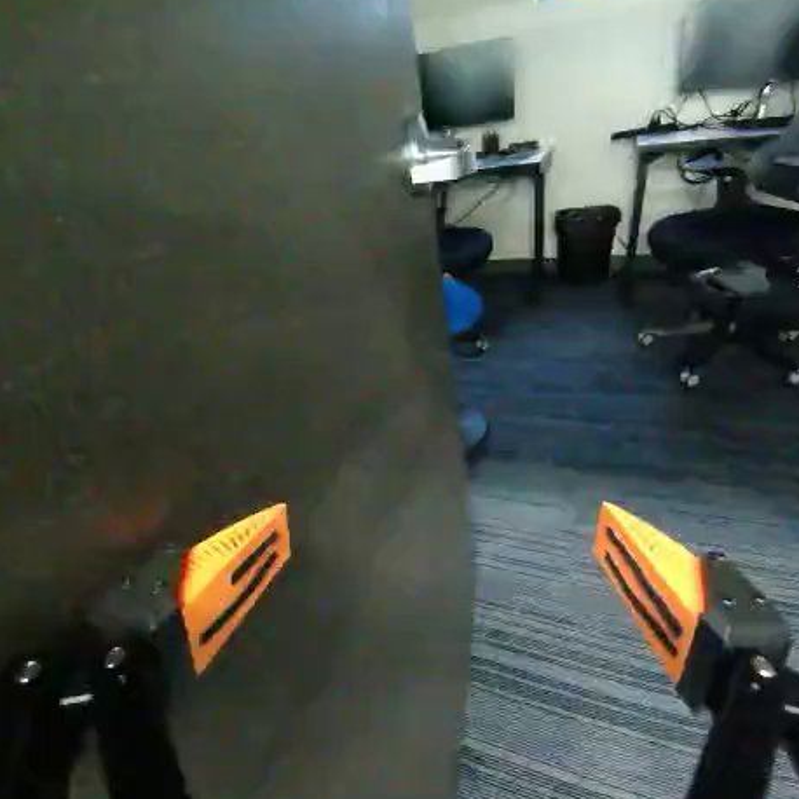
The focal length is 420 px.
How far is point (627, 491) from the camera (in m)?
1.300
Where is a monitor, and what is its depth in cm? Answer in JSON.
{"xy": [468, 81], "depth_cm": 225.3}
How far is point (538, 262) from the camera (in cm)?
271.9
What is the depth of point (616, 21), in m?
2.013
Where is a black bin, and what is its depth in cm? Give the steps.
Location: (583, 229)
Edges: (587, 208), (587, 281)
Apparent span = 281 - 208 = 73 px
Physical span ≈ 42.0 cm
Depth = focal length × physical span / apparent span = 420 × 42.0 / 73 = 241.6 cm
